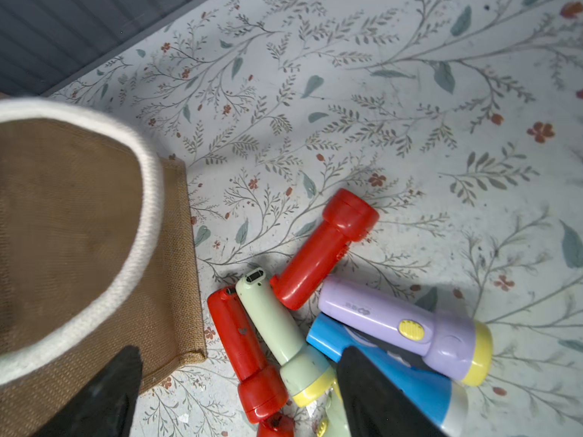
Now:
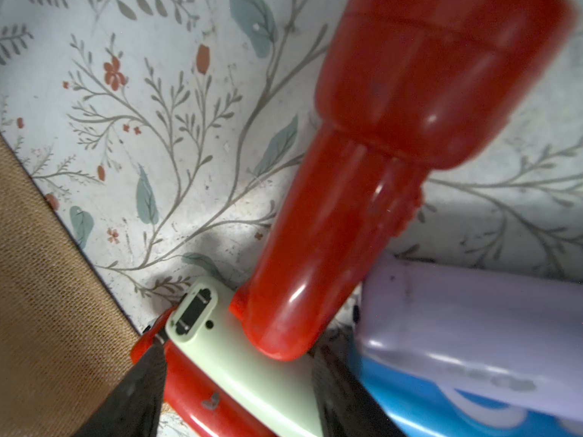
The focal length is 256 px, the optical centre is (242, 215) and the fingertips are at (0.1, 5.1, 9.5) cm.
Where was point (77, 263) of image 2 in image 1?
[189, 252]
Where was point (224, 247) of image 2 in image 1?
[270, 263]
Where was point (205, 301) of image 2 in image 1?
[260, 274]
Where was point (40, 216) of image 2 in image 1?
[184, 224]
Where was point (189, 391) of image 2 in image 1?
[231, 323]
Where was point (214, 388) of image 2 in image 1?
[245, 324]
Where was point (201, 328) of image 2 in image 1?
[256, 284]
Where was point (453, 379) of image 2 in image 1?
[346, 307]
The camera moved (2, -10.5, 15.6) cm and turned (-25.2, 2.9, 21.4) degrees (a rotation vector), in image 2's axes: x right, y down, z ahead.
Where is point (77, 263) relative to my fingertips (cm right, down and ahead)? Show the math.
Match in image 1: (189, 252)
Lens distortion: small
With the camera's turn undone = (189, 252) rotated by (25.2, -2.9, -21.4) degrees = (171, 160)
Disparity in y = 160 - 263 = -103 px
Pixels from centre = 160 - 215 = -55 px
Depth = (focal length * move down - pixels from centre * move ahead) / disparity = (256 * (-10.5) - (-55) * 15.6) / (-103) = (-2688 - (-858)) / (-103) = -1830 / (-103) = 17.8 cm
Right of the camera ~ -11.5 cm
Down from the camera ~ 3.1 cm
From the fingertips = (right, down, depth) - fingertips = (-11.5, 3.1, 17.8) - (0.1, 5.1, 9.5) = (-11.6, -2.0, 8.3) cm
Between the fingers? no
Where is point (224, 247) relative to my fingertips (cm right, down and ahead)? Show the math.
Match in image 1: (270, 263)
Lens distortion: small
With the camera's turn undone = (270, 263) rotated by (25.2, -2.9, -21.4) degrees = (252, 140)
Disparity in y = 140 - 247 = -107 px
Pixels from centre = 140 - 215 = -75 px
Depth = (focal length * move down - pixels from centre * move ahead) / disparity = (256 * (-10.5) - (-75) * 15.6) / (-107) = (-2688 - (-1170)) / (-107) = -1518 / (-107) = 14.2 cm
Right of the camera ~ -1.0 cm
Down from the camera ~ 1.6 cm
From the fingertips = (right, down, depth) - fingertips = (-1.0, 1.6, 14.2) - (0.1, 5.1, 9.5) = (-1.1, -3.5, 4.7) cm
Between the fingers? no
